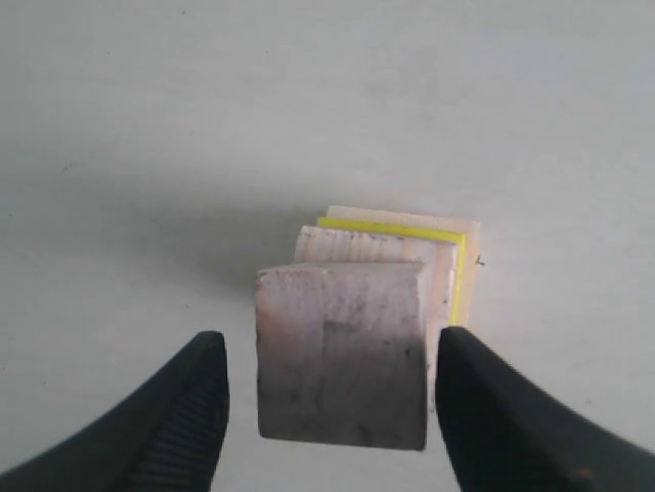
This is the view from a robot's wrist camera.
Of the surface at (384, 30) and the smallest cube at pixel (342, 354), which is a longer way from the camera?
surface at (384, 30)
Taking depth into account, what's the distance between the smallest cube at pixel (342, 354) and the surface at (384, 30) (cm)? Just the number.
28.5
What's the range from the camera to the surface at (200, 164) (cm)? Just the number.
38.3
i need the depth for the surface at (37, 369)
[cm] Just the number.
42.1
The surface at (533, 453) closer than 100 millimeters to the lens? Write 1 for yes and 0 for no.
1
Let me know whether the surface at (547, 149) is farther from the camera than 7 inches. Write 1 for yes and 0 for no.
1
